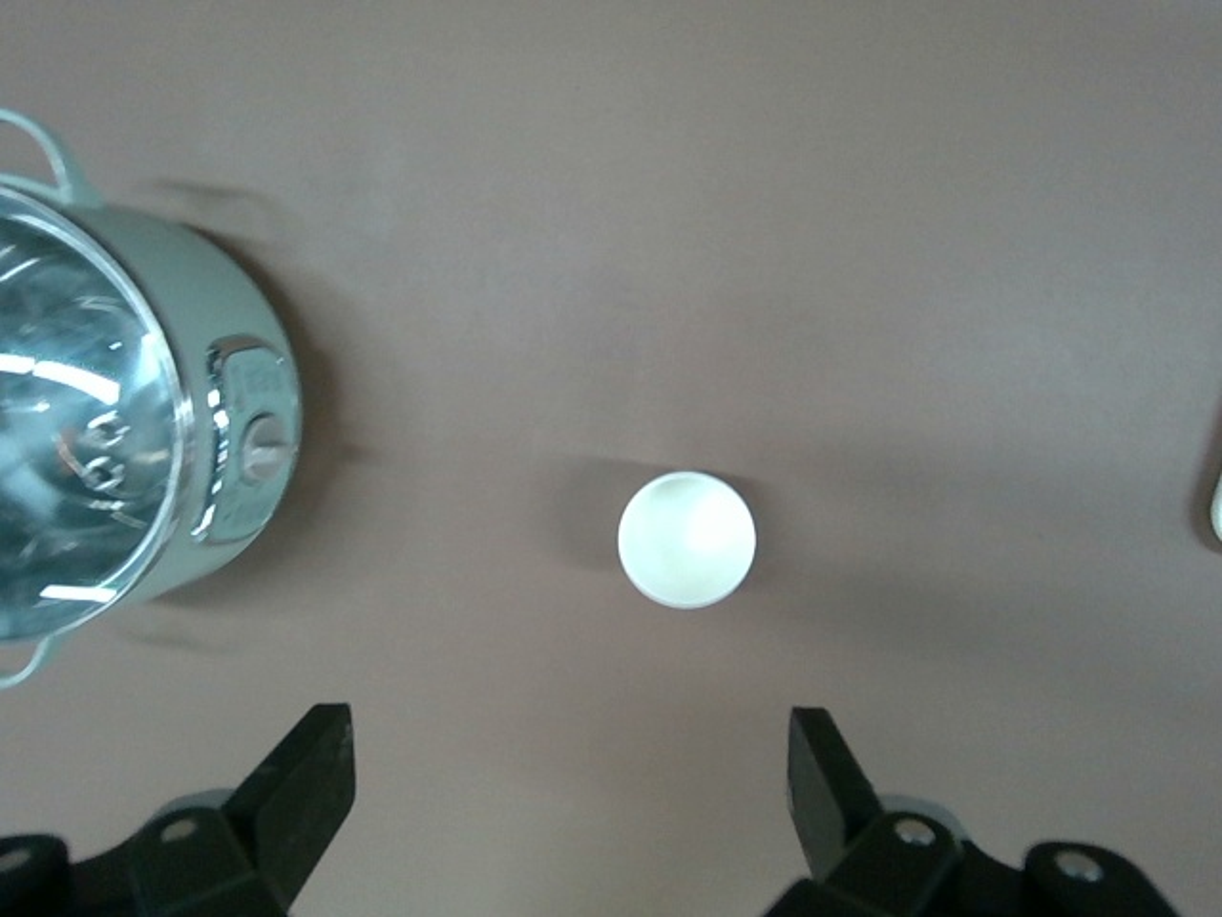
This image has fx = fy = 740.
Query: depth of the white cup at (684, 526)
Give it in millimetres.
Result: 433 mm
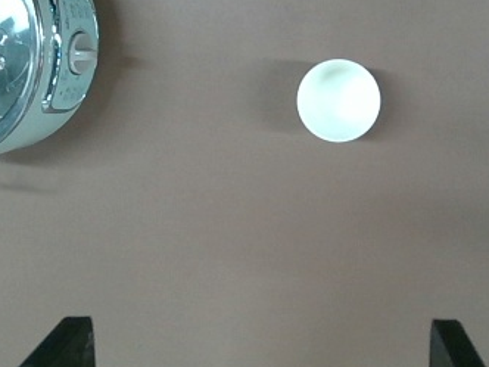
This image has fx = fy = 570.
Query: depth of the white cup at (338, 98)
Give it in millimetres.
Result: 547 mm
